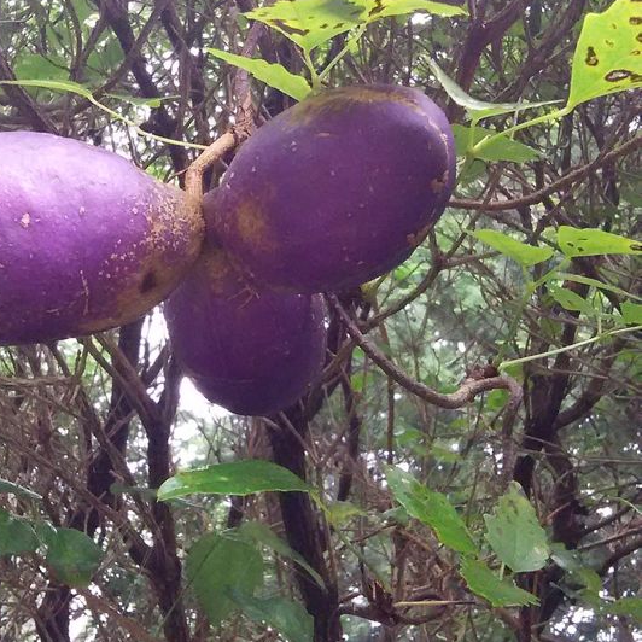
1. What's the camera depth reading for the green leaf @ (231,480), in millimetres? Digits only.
455
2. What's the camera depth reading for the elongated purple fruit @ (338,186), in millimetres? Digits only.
395
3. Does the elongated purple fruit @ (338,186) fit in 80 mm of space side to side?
yes
